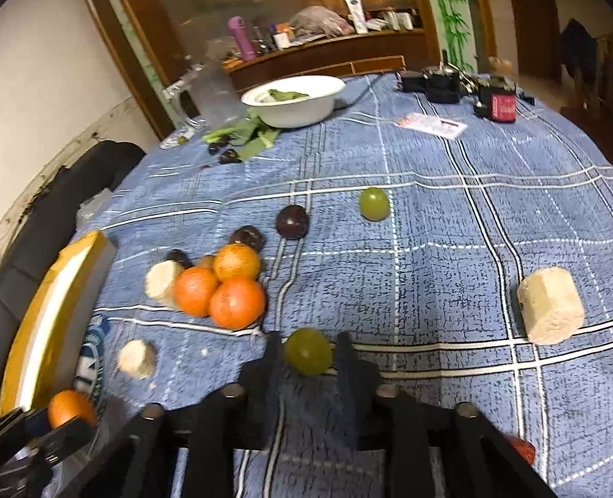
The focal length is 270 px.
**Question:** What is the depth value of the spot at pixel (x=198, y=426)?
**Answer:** approximately 5.8 cm

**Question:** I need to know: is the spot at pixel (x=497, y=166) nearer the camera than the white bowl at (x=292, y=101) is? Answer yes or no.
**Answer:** yes

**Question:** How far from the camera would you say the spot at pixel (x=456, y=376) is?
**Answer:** approximately 10.9 cm

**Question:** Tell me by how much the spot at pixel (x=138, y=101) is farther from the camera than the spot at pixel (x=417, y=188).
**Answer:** approximately 93.5 cm

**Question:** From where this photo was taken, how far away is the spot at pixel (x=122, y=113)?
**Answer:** approximately 124.8 cm

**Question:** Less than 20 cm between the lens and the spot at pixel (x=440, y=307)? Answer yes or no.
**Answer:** yes

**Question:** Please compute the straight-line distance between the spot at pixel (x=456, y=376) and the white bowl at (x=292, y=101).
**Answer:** approximately 33.2 cm

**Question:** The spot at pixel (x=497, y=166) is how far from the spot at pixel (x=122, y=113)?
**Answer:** approximately 188.0 cm

